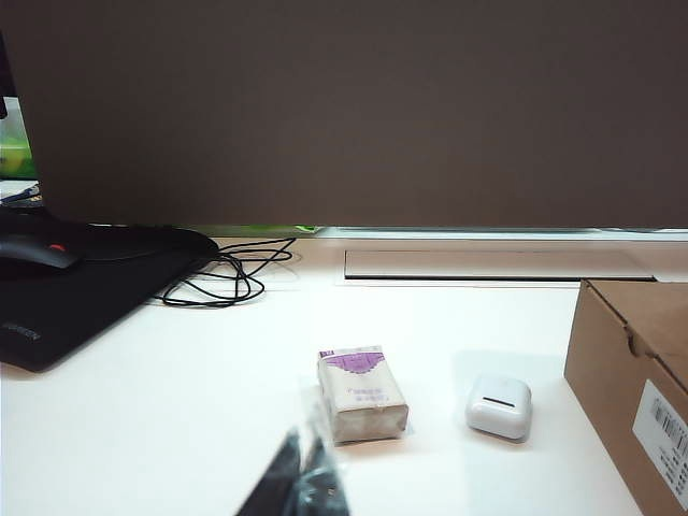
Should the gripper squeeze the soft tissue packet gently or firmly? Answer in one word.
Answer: Gently
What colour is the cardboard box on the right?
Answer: Brown
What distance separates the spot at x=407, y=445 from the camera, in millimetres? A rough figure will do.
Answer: 343mm
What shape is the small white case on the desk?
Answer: A rounded rectangle
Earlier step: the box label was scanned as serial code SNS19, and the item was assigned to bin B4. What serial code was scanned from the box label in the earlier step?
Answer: SNS19
